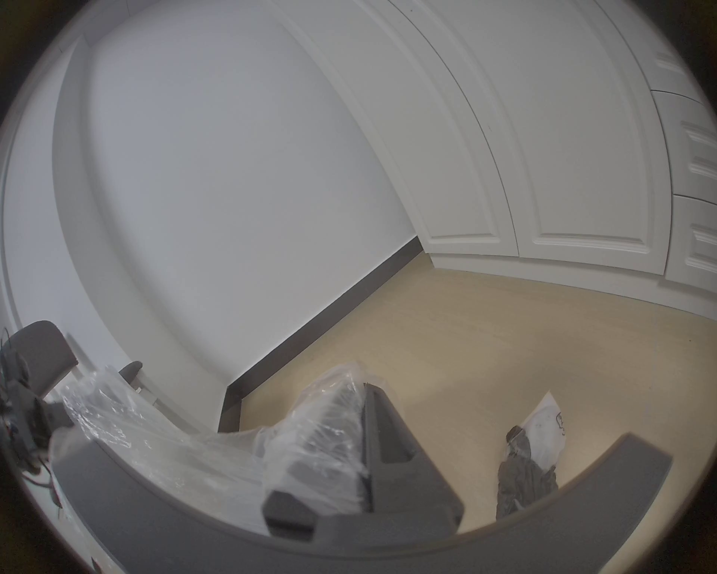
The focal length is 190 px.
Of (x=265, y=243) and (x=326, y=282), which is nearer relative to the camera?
(x=265, y=243)

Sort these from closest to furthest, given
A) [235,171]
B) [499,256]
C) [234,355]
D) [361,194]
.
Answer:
[499,256] < [235,171] < [234,355] < [361,194]

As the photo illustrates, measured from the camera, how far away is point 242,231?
2.167 ft

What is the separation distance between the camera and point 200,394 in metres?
0.527

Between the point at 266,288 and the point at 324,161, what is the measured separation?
0.598 m

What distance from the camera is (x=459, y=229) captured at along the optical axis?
0.574 metres

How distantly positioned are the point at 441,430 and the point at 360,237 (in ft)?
2.571

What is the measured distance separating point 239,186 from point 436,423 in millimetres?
959

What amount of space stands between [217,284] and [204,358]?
332 mm

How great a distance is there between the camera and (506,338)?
15.14 inches

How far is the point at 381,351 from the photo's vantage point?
593 mm

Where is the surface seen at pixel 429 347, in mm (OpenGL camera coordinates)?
(199, -164, -504)

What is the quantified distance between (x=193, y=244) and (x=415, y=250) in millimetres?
1040

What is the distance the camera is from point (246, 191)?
0.636m

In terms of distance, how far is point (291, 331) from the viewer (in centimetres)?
81.1

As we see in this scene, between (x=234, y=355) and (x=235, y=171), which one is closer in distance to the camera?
(x=235, y=171)

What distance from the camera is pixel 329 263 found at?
83.7 centimetres

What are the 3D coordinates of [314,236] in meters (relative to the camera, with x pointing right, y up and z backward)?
(-0.186, 0.219, -0.788)

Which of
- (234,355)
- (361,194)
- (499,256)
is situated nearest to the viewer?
(499,256)

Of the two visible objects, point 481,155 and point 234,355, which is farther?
point 234,355

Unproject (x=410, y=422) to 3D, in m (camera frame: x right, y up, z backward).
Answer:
(0.113, -0.289, -0.355)

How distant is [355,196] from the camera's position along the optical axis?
2.731 ft

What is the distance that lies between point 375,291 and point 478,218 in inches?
22.63
